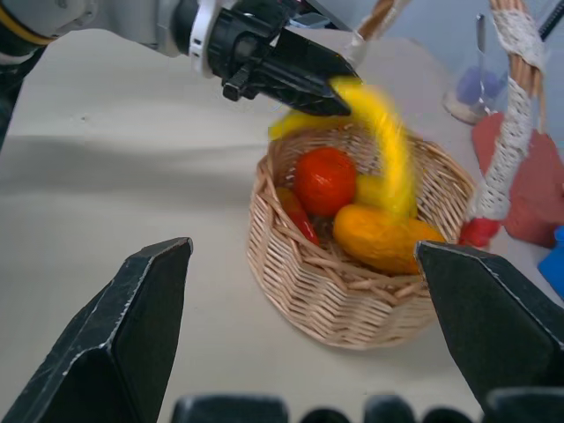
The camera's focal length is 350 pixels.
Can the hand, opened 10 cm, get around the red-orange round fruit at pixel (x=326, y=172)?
Yes
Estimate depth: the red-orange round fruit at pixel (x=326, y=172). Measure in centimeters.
33.0 cm
